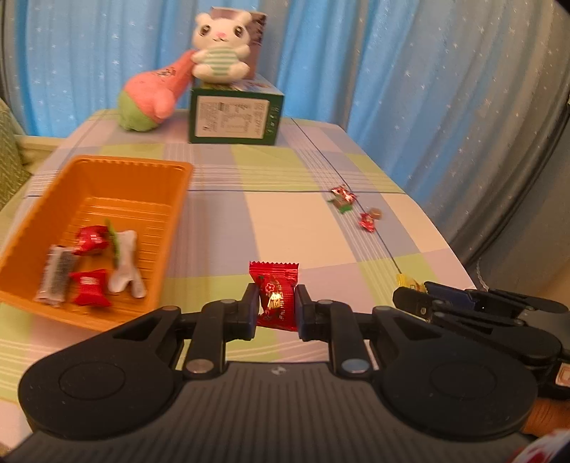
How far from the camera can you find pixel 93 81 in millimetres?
753

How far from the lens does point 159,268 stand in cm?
23.2

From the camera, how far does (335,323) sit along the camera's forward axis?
85 mm

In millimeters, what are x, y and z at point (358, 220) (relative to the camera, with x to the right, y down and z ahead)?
(143, -7, 461)

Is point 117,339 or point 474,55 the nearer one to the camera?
point 117,339

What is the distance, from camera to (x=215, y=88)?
0.487m

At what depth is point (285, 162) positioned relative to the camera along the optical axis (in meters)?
0.559

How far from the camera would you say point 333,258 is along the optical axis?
38.3 centimetres

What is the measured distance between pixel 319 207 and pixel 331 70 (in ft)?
1.903

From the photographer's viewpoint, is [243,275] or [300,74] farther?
[300,74]

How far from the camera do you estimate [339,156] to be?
640 mm

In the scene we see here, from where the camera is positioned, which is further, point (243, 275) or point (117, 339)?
point (243, 275)

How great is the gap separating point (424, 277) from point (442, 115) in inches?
31.15

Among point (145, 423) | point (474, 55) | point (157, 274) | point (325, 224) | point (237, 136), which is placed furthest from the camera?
point (474, 55)

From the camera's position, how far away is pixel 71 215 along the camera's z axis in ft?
1.024

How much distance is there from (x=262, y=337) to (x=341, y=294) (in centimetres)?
12.5

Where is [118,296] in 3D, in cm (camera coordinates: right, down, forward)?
(-18.2, 8.1, 25.6)

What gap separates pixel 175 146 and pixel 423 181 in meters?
1.020

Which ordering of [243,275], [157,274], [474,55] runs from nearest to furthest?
[157,274] → [243,275] → [474,55]

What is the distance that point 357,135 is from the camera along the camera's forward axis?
3.107 ft

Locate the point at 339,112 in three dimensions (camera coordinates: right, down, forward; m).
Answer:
(0.207, -0.380, 0.822)

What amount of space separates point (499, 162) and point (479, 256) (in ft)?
1.834

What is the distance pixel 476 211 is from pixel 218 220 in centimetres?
123.4
